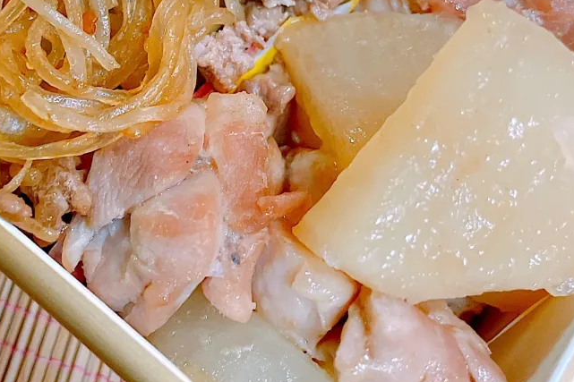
direct distance the daikon radish chunk at (249,373)–the cooked chicken piece at (243,194) = 3.1 cm
the daikon radish chunk at (249,373) camera distance = 18.2 cm
the cooked chicken piece at (243,194) depth (from camera) = 19.0 cm
the spot at (534,177) distance to camera = 17.3 cm
distance from camera to the spot at (56,289) = 17.4 cm
measured depth of the spot at (379,182) = 17.3 cm
the spot at (6,351) camera depth = 22.1 cm
